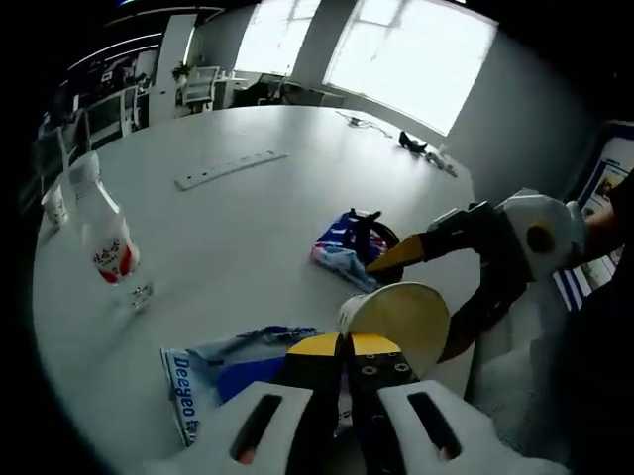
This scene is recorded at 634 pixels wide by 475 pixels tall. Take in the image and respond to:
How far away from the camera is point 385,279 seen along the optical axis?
0.982 ft

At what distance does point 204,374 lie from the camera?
0.454 ft

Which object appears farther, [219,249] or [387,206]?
[387,206]

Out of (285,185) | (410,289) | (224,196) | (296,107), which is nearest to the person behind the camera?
(410,289)

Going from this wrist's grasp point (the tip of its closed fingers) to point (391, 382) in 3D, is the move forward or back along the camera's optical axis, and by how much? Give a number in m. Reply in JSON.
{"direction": "back", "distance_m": 0.060}

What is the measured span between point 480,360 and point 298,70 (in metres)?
3.416

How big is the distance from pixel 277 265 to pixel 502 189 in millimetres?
2375

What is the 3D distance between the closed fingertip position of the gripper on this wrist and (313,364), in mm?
44

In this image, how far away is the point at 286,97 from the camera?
2.175 metres

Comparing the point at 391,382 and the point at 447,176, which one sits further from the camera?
the point at 447,176

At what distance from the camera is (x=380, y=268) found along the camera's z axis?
154mm

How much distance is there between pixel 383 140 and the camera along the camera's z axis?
101.6cm

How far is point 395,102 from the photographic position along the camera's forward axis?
1.923m

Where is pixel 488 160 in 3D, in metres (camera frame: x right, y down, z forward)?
(1.558, -0.867, 1.636)

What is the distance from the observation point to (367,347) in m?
0.094

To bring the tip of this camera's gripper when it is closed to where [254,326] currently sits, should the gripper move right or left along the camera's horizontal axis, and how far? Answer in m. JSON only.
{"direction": "left", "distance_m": 0.088}

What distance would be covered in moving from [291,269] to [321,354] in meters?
0.191

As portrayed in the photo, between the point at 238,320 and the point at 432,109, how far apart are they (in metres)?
2.455

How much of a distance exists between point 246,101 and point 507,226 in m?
2.760

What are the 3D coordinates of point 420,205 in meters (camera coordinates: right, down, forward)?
(0.230, -0.109, 0.549)

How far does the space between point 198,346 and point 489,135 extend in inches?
96.96

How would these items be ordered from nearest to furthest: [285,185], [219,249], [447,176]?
[219,249] < [285,185] < [447,176]

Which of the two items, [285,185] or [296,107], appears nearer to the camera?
[285,185]

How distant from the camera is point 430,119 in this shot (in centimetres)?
182.3

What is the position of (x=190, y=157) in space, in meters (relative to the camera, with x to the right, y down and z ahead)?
(-0.352, -0.208, 0.381)

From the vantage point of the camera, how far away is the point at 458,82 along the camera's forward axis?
4.659 feet

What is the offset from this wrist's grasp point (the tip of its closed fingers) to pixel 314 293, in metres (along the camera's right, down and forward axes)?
(-0.027, 0.011, 0.134)
